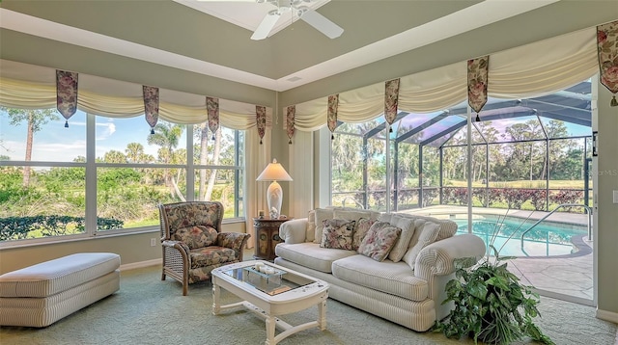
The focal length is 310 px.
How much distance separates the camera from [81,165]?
4.12 meters

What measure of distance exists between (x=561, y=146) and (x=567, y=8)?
138 cm

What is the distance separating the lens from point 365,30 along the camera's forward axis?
3.71 m

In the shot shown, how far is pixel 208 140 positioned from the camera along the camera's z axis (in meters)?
5.27

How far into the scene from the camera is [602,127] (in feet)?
9.33

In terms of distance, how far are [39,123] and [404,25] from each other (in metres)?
4.50

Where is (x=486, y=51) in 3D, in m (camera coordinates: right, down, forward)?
(1.91, -1.31, 3.39)

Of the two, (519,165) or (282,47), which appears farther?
(282,47)

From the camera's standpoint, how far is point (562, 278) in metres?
3.53

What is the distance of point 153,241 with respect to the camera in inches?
181

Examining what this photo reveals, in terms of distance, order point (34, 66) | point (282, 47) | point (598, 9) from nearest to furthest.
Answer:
1. point (598, 9)
2. point (34, 66)
3. point (282, 47)

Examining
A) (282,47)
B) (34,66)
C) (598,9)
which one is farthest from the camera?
(282,47)

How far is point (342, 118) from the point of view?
481 cm

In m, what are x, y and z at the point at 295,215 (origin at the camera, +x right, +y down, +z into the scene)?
(-0.23, 0.77, 5.66)

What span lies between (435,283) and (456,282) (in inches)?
6.6

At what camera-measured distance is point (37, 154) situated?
3.85 metres

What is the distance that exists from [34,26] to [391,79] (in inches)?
166

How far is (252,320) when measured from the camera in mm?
2863

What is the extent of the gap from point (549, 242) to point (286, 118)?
14.0 ft

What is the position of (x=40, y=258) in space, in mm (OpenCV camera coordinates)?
(-3230, 1038, 3775)

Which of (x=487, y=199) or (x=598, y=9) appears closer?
(x=598, y=9)

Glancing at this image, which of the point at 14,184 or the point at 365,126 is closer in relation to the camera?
the point at 14,184

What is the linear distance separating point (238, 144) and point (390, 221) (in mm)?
3212
